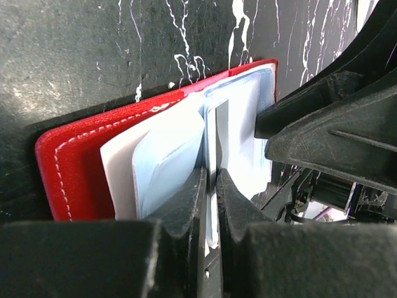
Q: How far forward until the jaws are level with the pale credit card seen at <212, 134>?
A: Around 0.8 centimetres
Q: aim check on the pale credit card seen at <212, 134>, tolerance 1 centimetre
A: No
